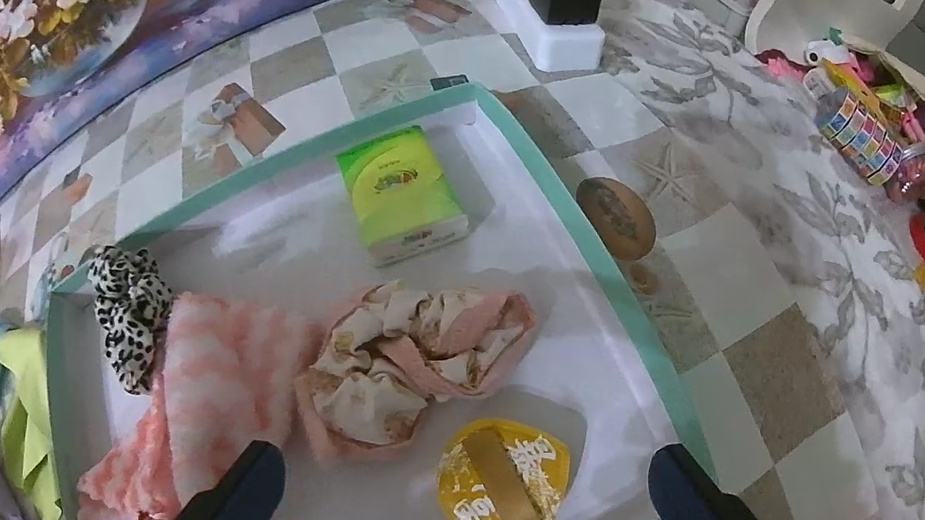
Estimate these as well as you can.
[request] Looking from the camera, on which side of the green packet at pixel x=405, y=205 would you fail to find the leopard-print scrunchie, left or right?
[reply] right
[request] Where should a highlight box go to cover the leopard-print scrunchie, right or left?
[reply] left
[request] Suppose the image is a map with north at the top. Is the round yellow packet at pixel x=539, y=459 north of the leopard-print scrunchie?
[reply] no
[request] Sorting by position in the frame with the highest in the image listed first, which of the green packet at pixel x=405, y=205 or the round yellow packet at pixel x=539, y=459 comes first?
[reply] the green packet
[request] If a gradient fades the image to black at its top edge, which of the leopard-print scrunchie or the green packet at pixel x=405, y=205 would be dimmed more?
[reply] the green packet
